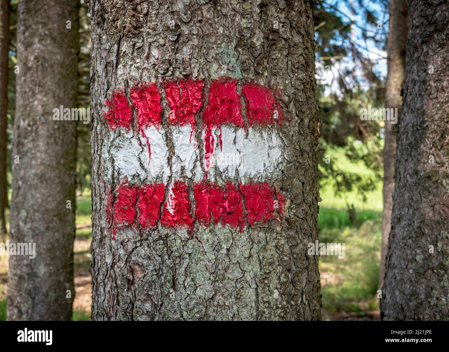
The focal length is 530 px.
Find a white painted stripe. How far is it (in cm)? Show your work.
Location: (226, 160)
Opposite edges: (103, 156), (281, 153)
Size in the image = sqrt((281 - 103)^2 + (156 - 153)^2) = 178 px
Physical size: about 24.2 cm
Distance from the camera = focal length * physical size / size in the image = 530 * 24.2 / 178 = 72.1 cm
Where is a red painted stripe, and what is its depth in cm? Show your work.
Location: (192, 104)
Opposite edges: (107, 105), (278, 104)
Size in the image = sqrt((278 - 107)^2 + (105 - 104)^2) = 171 px
Physical size: about 23.2 cm
Distance from the camera = focal length * physical size / size in the image = 530 * 23.2 / 171 = 71.9 cm
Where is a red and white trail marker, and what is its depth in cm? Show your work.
Location: (193, 156)
Opposite edges: (104, 159), (281, 151)
Size in the image = sqrt((281 - 104)^2 + (159 - 151)^2) = 177 px
Physical size: about 24.1 cm
Distance from the camera = focal length * physical size / size in the image = 530 * 24.1 / 177 = 72.2 cm
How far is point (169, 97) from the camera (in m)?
0.716
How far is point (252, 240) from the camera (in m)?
0.723
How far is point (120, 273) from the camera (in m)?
0.747
